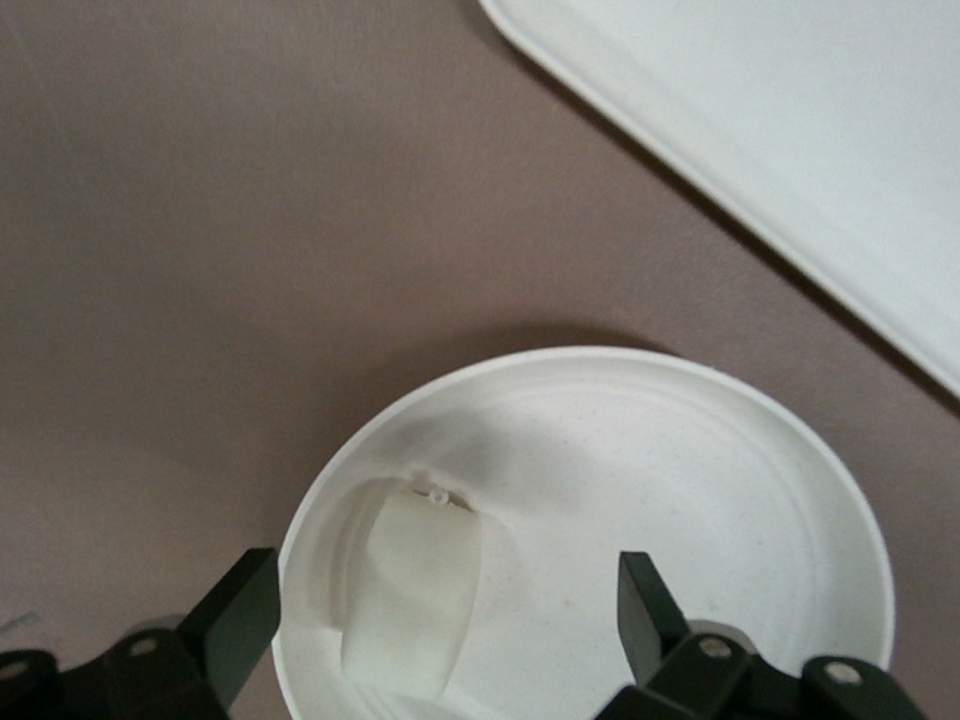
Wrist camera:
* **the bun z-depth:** 17.3 centimeters
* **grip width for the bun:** 3.6 centimeters
